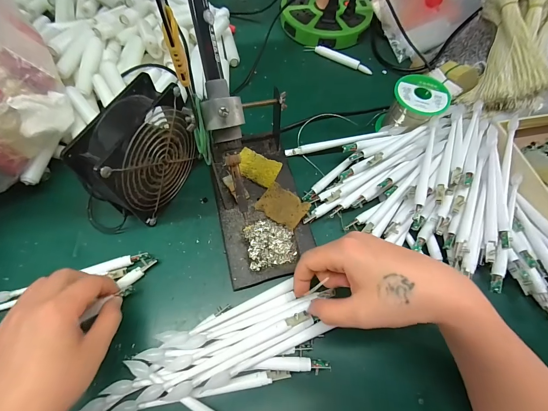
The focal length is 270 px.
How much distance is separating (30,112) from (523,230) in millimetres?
554

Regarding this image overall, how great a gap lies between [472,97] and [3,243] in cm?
61.9

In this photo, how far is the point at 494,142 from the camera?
0.318 meters

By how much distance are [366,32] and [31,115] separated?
496 mm

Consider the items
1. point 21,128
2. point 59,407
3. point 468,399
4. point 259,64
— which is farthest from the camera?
point 259,64

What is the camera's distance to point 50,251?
30.1cm

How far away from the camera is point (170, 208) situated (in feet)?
1.094

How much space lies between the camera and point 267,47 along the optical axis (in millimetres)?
455

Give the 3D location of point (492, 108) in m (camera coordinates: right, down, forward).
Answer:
(0.303, -0.135, 0.376)

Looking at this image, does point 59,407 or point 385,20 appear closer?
point 59,407

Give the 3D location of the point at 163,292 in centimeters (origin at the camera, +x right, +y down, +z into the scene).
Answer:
(-11.8, 9.2, 28.9)

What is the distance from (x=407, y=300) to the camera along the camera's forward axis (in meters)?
0.193

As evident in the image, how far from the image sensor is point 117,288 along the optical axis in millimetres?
268

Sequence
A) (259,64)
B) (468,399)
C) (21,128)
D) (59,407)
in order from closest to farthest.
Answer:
(59,407)
(468,399)
(21,128)
(259,64)

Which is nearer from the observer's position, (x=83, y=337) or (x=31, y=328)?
(x=31, y=328)

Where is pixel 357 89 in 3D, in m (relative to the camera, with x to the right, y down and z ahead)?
(0.131, -0.181, 0.422)

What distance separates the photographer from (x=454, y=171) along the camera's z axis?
0.303 metres

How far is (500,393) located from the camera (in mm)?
218

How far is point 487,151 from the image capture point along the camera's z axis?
1.049 feet

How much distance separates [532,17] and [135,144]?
514 mm

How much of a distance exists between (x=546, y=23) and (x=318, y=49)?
0.993 feet

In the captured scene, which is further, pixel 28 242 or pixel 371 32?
pixel 371 32

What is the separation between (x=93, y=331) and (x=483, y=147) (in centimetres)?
44.8
